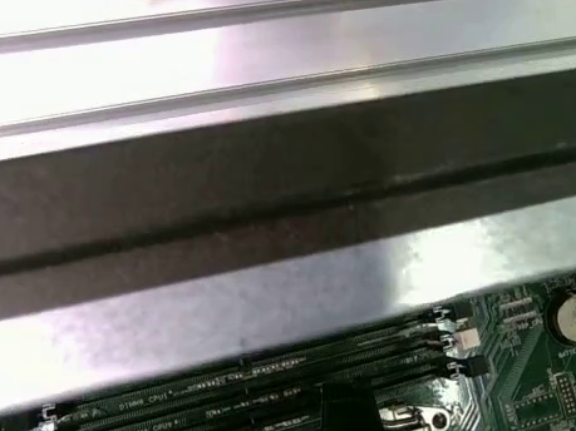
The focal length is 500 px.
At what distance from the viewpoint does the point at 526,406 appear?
188mm

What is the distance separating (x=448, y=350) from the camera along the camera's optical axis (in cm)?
17.5

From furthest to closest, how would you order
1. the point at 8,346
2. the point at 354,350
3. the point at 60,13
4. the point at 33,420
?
the point at 60,13
the point at 354,350
the point at 33,420
the point at 8,346

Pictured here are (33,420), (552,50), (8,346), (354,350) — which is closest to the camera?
(8,346)

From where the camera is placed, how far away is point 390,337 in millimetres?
185

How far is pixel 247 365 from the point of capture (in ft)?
0.591

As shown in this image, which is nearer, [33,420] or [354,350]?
[33,420]

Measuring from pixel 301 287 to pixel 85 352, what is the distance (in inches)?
0.66

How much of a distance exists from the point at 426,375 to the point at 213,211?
0.527 feet

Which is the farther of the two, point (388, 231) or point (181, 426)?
point (181, 426)

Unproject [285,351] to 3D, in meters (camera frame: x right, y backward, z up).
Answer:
(-0.001, -0.182, -0.049)

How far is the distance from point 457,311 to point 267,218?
0.152 metres

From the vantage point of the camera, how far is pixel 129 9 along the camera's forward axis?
0.225 m

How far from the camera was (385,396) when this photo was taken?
0.581 feet

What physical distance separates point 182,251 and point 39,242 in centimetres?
1.0

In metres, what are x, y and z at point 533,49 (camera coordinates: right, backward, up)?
(0.125, -0.242, 0.084)

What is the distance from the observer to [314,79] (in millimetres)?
228

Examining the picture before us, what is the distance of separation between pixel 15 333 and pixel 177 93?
0.197 meters

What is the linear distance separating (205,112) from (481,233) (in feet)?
0.635

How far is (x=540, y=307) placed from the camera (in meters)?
0.196

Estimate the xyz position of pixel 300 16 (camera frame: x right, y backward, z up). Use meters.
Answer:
(0.006, -0.234, 0.094)

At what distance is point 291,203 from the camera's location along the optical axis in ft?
0.131

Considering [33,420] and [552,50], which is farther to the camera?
[552,50]
